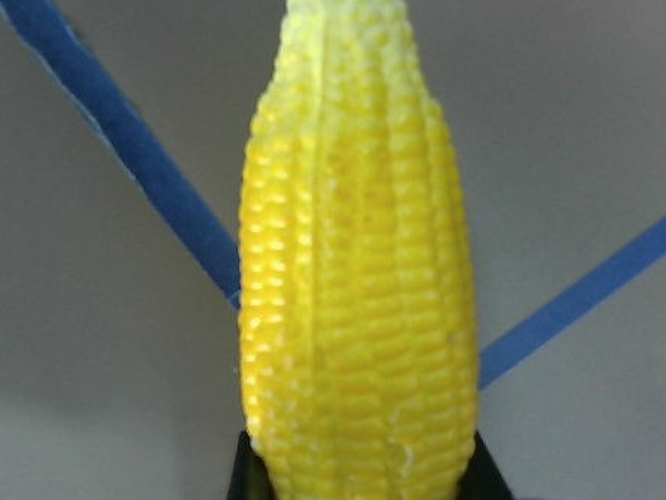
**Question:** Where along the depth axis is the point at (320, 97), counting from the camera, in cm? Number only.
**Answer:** 12.7

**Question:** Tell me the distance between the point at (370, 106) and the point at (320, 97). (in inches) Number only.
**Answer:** 0.4

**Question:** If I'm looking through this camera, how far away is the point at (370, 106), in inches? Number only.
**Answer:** 4.9

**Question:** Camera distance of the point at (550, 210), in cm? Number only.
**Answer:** 18.5

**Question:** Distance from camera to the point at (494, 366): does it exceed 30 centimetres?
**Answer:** no

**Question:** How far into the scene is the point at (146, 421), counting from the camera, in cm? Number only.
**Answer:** 17.4

